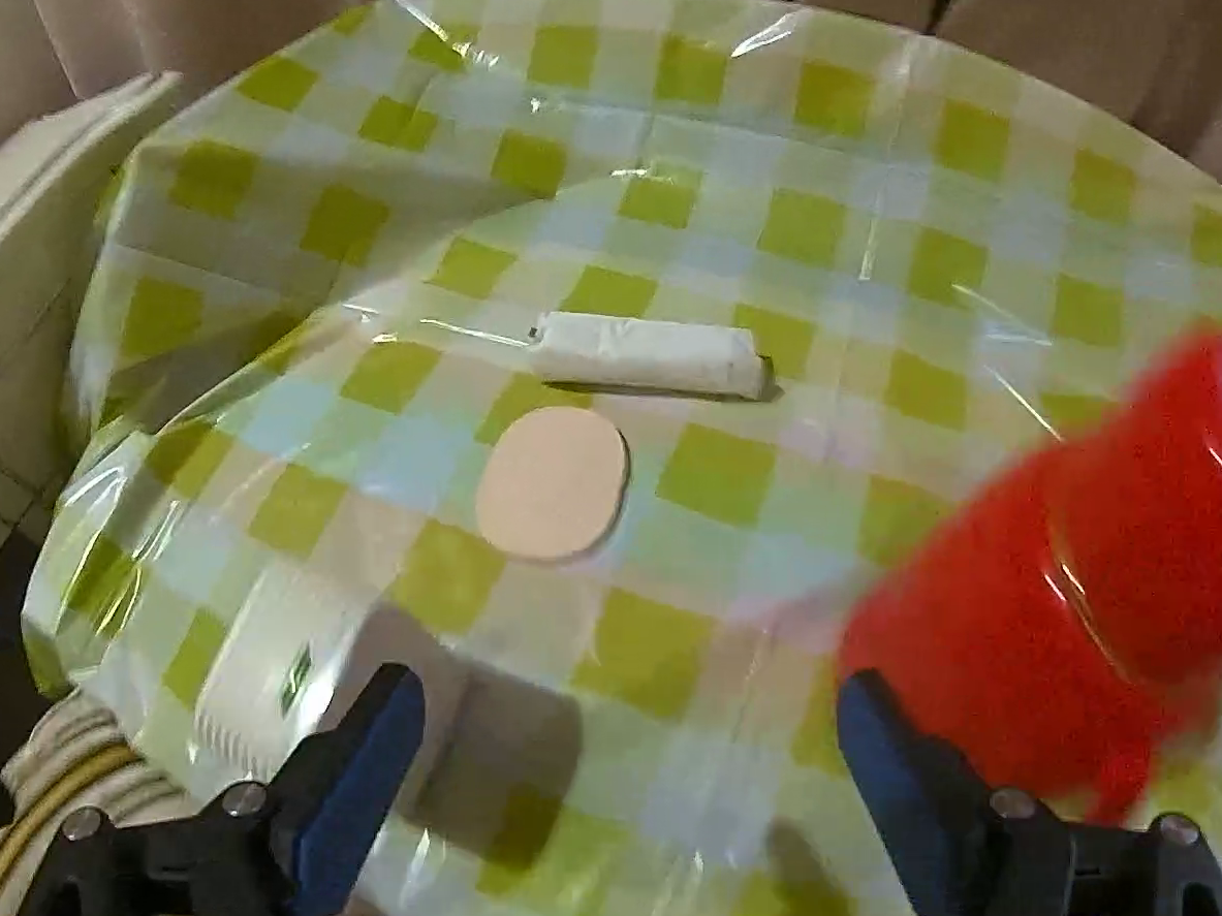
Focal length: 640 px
- the white rolled cloth tip-to-tip length: 14 cm
- the flask compared to the bench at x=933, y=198, nearer: The flask
- width (the white rolled cloth): 4 cm
- the white rolled cloth depth from viewpoint: 36 cm
